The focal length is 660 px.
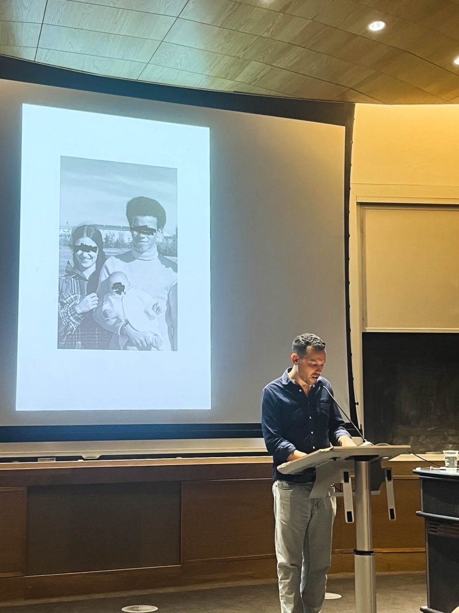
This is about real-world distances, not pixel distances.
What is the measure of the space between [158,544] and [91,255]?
226 centimetres

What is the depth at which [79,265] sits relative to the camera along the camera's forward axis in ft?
16.7

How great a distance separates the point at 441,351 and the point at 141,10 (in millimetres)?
3856

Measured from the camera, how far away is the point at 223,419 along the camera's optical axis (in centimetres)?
536

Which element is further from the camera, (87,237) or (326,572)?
(87,237)

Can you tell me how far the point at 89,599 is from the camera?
4.64 metres

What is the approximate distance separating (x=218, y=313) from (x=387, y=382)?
67.4 inches

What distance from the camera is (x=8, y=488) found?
4633 mm

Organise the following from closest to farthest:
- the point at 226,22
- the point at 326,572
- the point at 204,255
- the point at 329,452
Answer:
the point at 329,452 → the point at 326,572 → the point at 226,22 → the point at 204,255

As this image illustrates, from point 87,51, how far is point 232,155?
1.43 m

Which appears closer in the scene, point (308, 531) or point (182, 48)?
point (308, 531)

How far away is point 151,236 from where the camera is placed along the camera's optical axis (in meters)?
5.34

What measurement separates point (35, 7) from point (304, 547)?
3784mm

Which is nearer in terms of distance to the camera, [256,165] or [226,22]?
[226,22]

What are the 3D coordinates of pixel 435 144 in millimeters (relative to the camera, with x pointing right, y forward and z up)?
(1943, 6219, 1525)

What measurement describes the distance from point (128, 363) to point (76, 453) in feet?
2.52

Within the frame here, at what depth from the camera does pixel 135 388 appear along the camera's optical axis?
5.10 metres

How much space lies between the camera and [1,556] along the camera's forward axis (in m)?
4.54

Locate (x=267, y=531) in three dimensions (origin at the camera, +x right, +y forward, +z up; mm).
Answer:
(302, 5242, -1783)

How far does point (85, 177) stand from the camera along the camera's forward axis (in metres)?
5.21

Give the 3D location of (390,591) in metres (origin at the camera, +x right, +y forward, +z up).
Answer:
(1.18, 4.85, -2.09)

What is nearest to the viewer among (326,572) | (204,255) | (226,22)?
(326,572)

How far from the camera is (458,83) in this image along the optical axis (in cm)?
569
